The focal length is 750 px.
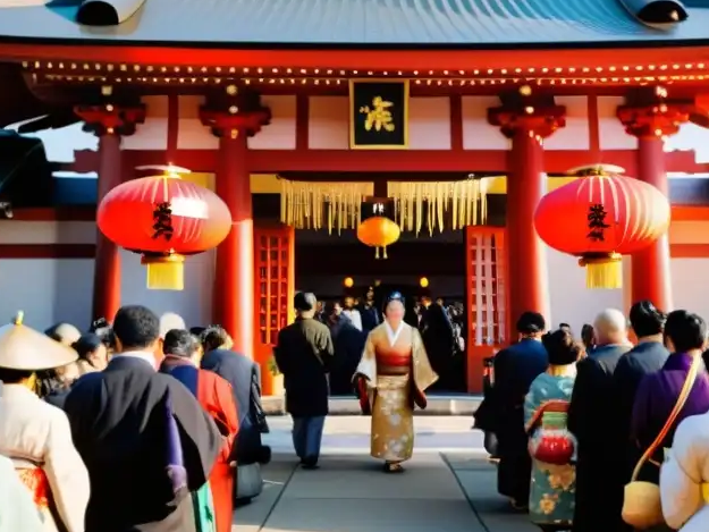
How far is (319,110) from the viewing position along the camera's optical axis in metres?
9.82

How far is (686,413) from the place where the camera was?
3.39 m

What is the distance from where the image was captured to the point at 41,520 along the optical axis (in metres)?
2.68

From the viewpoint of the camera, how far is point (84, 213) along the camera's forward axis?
10868 mm

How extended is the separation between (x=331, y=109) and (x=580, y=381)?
6.17m

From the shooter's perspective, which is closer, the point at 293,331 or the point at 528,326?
the point at 528,326

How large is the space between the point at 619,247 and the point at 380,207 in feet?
16.6

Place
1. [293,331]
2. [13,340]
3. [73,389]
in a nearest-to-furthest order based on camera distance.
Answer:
[13,340], [73,389], [293,331]

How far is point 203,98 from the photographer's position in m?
9.78

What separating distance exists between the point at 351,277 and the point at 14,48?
32.7 feet

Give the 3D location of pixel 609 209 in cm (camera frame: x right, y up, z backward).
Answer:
(229, 51, -666)

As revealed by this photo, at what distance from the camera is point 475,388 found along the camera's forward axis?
422 inches

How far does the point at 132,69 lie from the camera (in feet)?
28.4

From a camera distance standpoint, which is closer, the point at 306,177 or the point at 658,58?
the point at 658,58

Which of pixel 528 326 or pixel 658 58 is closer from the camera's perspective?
pixel 528 326

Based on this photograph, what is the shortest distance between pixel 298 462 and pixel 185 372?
12.9 ft

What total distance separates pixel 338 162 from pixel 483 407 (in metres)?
3.99

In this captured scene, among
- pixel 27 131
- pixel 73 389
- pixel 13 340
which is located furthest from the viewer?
pixel 27 131

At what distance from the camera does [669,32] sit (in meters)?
8.78

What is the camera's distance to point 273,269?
37.5 ft

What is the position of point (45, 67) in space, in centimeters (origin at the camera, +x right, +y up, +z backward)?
(-337, 216, -868)

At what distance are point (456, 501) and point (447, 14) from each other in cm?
658

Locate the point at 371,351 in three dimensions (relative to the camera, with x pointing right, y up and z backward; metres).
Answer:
(0.18, -0.90, -7.89)
